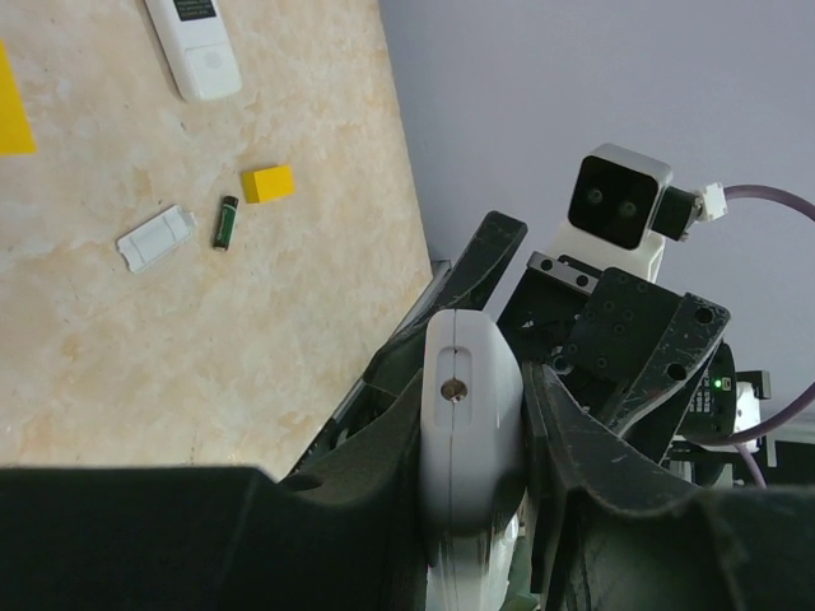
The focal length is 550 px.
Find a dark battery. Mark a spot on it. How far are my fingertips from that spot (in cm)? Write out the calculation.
Where the fingertips would meet: at (486, 377), depth ~ 14.9 cm
Dark battery: at (228, 213), depth ~ 41.8 cm
Forward = object depth - fingertip depth = 41.8 - 14.9 = 26.9 cm
Right of the fingertips ~ -19.7 cm
Down from the fingertips ~ -9.0 cm
Distance = sqrt(forward**2 + right**2 + down**2) = sqrt(26.9**2 + (-19.7)**2 + (-9.0)**2) = 34.5 cm
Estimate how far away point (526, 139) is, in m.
0.764
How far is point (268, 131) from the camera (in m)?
0.474
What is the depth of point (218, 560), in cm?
3.0
